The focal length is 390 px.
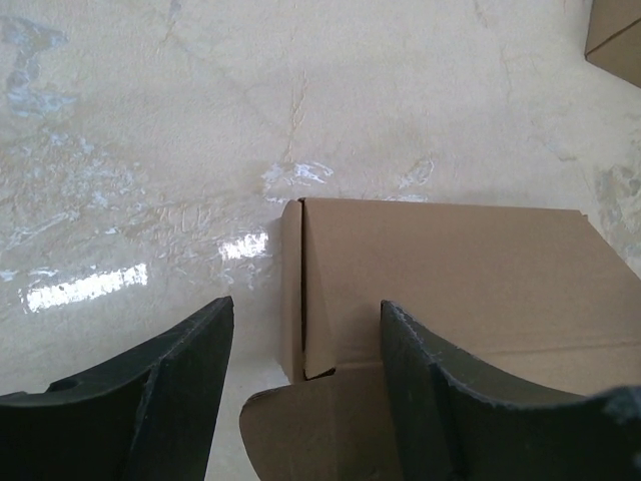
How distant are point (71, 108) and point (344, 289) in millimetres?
187

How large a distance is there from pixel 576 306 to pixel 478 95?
176 mm

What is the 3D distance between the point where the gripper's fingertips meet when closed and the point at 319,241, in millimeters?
37

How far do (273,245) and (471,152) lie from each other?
159mm

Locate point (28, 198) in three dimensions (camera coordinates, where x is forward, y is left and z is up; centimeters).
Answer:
(20.8, 16.1, 2.4)

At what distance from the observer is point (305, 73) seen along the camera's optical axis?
10.10 inches

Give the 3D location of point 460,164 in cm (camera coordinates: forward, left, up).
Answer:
(28.0, -9.6, 5.7)

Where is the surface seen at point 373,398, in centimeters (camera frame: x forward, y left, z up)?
(13.3, -1.6, -5.3)

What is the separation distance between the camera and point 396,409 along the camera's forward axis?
0.116 metres

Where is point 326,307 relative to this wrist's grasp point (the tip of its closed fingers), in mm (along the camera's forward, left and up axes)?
(5, -8, 0)

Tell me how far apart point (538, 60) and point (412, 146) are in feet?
0.462

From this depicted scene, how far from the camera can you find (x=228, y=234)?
0.763ft

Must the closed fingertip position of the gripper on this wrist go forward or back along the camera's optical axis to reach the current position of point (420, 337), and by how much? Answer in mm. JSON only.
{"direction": "back", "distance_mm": 46}

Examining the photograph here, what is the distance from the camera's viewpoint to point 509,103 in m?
0.297

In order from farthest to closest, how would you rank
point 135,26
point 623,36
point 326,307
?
1. point 623,36
2. point 135,26
3. point 326,307

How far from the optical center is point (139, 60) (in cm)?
23.0

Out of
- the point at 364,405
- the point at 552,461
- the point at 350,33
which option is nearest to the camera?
the point at 552,461

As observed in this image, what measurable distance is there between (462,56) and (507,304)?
0.669 ft

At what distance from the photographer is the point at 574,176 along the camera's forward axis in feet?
1.003

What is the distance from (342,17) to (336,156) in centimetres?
10.0

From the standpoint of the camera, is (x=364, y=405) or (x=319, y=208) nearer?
(x=364, y=405)

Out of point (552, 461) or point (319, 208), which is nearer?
point (552, 461)

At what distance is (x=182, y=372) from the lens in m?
0.095

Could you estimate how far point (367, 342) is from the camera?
0.147 m

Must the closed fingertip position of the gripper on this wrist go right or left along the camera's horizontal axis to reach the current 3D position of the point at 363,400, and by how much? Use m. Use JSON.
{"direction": "right", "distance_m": 0.020}

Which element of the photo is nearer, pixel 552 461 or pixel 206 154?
pixel 552 461

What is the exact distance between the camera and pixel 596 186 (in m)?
0.310
